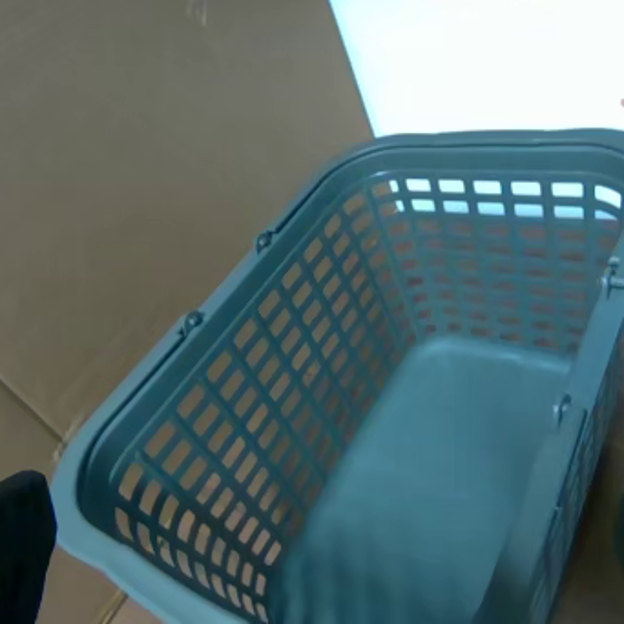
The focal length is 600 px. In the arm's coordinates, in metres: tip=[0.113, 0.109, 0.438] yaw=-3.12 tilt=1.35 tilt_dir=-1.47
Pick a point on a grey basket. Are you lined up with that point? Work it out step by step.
Grey basket: at (291, 387)
Where the gripper would land if lowered vertically: below the image
Error right in the image ≈ -0.133 m
Error up in the image ≈ 0.310 m
Image right, in the arm's axes = (cos(yaw), sin(yaw)) = (cos(-3.12), sin(-3.12)) = (-1.000, -0.022)
Image up, in the arm's axes = (-sin(yaw), cos(yaw)) = (0.022, -1.000)
Move = error right × image right + error up × image up = -0.133 × (-1.000, -0.022) + 0.310 × (0.022, -1.000) = (0.140, -0.307) m
Target = tip + move = (0.113, 0.109) + (0.140, -0.307) = (0.253, -0.198) m
Distance to move = √(0.140² + (-0.307)²) = 0.337 m
Lined up (within 0.02 m)? 0.337 ≥ 0.02, so no
